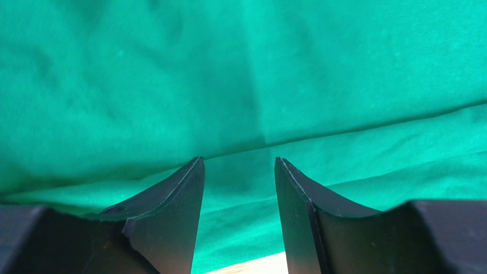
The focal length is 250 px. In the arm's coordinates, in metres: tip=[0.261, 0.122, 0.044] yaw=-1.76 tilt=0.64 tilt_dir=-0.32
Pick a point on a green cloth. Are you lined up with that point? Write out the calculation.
Green cloth: at (337, 85)
Spot straight below the gripper: (236, 151)
Gap right in the image: about 0.072 m
Gap up in the image: about 0.045 m
Image right, in the arm's axes = (cos(yaw), sin(yaw)) = (cos(-1.76), sin(-1.76)) = (-0.188, -0.982)
Image up, in the arm's axes = (-sin(yaw), cos(yaw)) = (0.982, -0.188)
Move = gap right * image right + gap up * image up = 0.072 * (-0.188, -0.982) + 0.045 * (0.982, -0.188) = (0.031, -0.079) m
Target = tip + move = (0.261, 0.122) + (0.031, -0.079) = (0.292, 0.043) m
Distance to move = sqrt(0.031^2 + (-0.079)^2) = 0.085 m
Lined up (within 0.02 m)? 0.085 >= 0.02, so no
